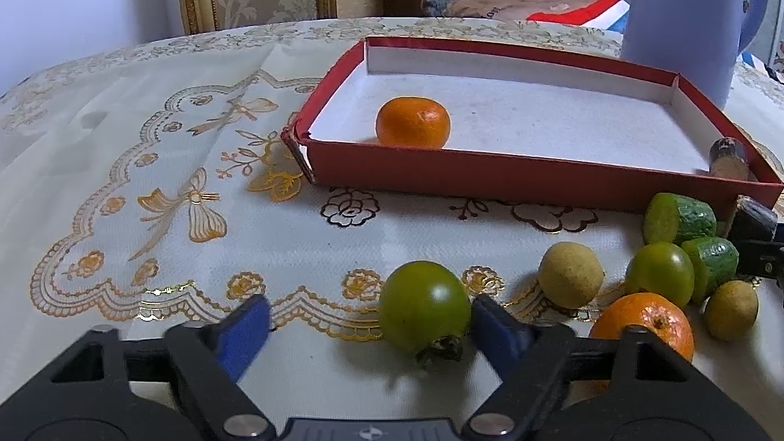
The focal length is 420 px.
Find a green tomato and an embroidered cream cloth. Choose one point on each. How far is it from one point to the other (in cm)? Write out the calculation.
Green tomato: at (425, 304), depth ≈ 12.8 cm
Embroidered cream cloth: at (132, 188), depth ≈ 24.4 cm
Difference in the image plane ≈ 17.7 cm
Depth difference = 24.4 - 12.8 = 11.6 cm
Distance = sqrt(difference in the image plane^2 + depth difference^2) = sqrt(17.7^2 + 11.6^2) = 21.2 cm
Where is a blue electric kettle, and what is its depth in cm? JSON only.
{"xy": [689, 26], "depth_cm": 31.6}
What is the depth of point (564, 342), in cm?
8.6
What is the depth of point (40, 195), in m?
0.241
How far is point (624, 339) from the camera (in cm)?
8.4
